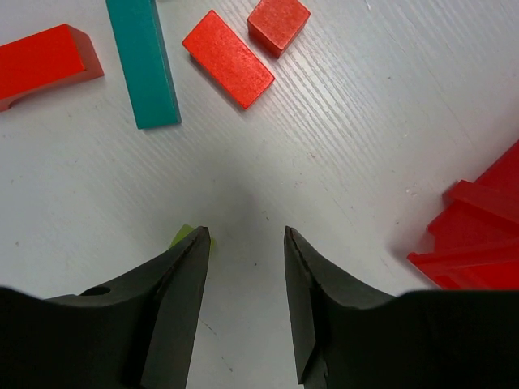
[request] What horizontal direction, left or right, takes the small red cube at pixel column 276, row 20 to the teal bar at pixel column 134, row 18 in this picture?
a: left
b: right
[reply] a
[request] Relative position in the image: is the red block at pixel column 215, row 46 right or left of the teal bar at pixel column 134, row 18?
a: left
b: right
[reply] b
